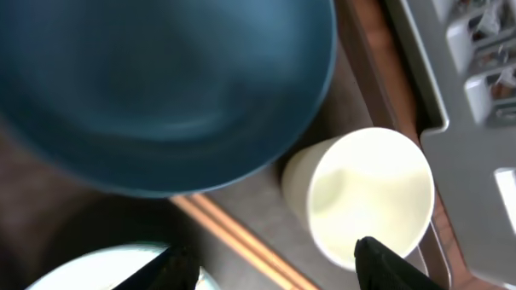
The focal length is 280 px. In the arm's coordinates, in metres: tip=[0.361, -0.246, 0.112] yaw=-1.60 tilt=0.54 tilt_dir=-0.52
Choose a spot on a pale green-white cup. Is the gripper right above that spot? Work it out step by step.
Pale green-white cup: at (368, 192)
Going straight down, the gripper lands at: (229, 200)
Error right in the image: about 0.089 m
Error up in the image: about 0.010 m
Image right, in the arm's axes = (cos(yaw), sin(yaw)) = (cos(-1.60), sin(-1.60)) = (-0.029, -1.000)
Image up, in the arm's axes = (-sin(yaw), cos(yaw)) = (1.000, -0.029)
Move = error right * image right + error up * image up = 0.089 * (-0.029, -1.000) + 0.010 * (1.000, -0.029) = (0.007, -0.089) m
New position = tip + move = (0.361, -0.246) + (0.007, -0.089) = (0.368, -0.335) m
Length of the move = sqrt(0.007^2 + (-0.089)^2) = 0.089 m
Lined up (within 0.02 m)? 0.089 >= 0.02, so no
